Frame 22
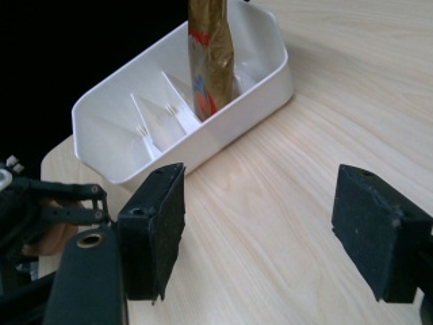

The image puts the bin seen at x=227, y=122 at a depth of 30.1 centimeters.
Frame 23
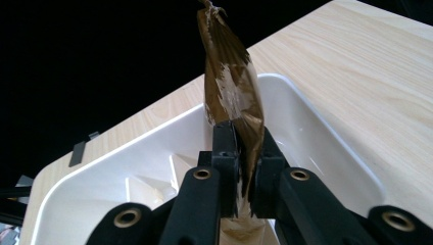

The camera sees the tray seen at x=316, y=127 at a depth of 16.1 centimeters.
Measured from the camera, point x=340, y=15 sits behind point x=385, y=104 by 10.8 centimeters.
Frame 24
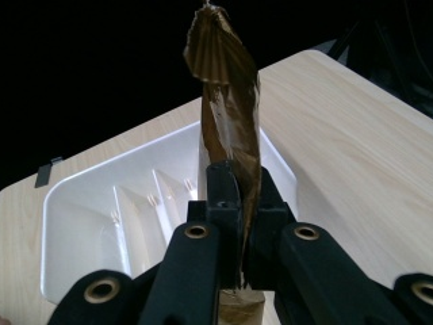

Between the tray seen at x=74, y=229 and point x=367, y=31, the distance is 128.5 centimeters.
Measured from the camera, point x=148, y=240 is 34.6 centimeters away.
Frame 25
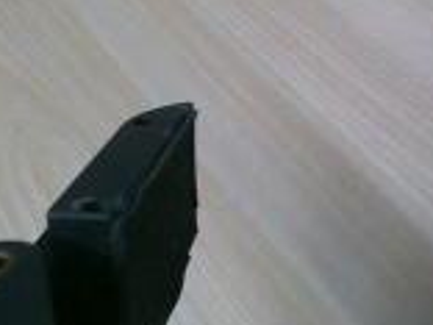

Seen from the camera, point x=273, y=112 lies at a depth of 16.5 centimeters.
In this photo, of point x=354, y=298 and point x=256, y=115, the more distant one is point x=256, y=115.
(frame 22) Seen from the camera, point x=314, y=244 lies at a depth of 22.1 centimeters.
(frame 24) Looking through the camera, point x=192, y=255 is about 6.2 centimeters away.
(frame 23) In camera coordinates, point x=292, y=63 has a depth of 31.6 centimeters.
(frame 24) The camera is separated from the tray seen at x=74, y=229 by 32.1 centimeters.
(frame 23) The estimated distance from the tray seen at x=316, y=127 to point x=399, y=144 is 10.9 centimeters.
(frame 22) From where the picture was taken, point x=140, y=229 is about 6.9 centimeters away.
